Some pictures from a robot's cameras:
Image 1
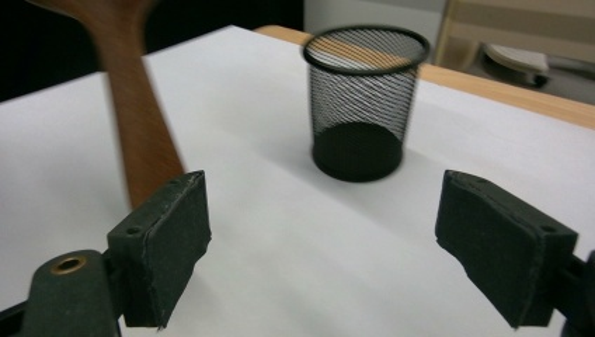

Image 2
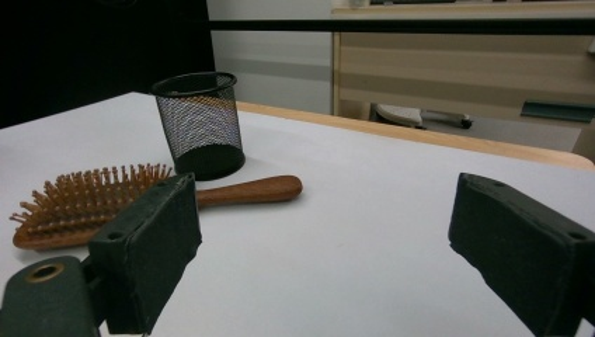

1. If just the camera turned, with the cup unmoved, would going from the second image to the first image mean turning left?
Yes
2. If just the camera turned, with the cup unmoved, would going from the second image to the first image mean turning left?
Yes
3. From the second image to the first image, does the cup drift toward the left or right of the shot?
Right
